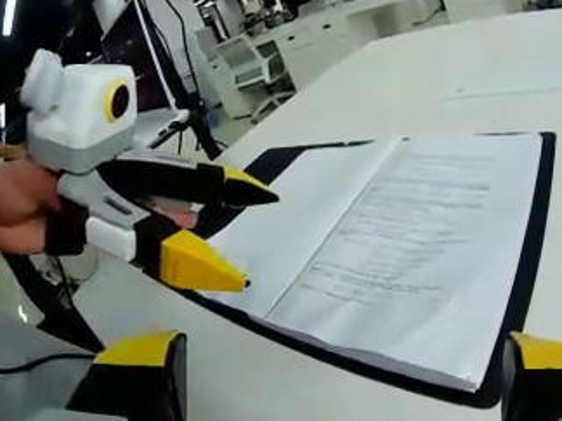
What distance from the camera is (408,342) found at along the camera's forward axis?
0.221 meters

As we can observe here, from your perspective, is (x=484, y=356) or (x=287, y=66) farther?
(x=287, y=66)

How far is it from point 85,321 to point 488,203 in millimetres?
547

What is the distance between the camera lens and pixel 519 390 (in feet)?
0.188

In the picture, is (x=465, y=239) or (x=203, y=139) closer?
(x=465, y=239)

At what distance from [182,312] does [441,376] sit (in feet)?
0.938

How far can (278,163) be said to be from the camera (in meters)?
0.600

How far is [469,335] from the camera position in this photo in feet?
0.664

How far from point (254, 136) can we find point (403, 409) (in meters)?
0.682

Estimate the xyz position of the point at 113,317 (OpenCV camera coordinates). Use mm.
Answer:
(-232, 147, 450)

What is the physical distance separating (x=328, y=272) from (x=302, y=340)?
68mm

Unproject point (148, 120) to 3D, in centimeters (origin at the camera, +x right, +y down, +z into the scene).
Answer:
(-29.2, -18.8, 74.2)

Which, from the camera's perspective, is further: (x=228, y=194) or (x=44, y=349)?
(x=44, y=349)

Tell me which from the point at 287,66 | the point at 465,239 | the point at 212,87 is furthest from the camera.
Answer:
the point at 212,87

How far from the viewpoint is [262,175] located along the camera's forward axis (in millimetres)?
595

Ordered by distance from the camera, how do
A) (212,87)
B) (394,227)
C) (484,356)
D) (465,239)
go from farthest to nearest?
(212,87) > (394,227) > (465,239) > (484,356)

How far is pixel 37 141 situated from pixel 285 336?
242 millimetres

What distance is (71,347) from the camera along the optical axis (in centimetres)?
37.7

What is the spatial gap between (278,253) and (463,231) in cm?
19.1

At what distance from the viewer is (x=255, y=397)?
0.851 feet

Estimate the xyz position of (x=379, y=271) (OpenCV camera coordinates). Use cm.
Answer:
(8.0, 5.1, 29.4)

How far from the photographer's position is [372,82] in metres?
0.748

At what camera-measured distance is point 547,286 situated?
0.206 meters
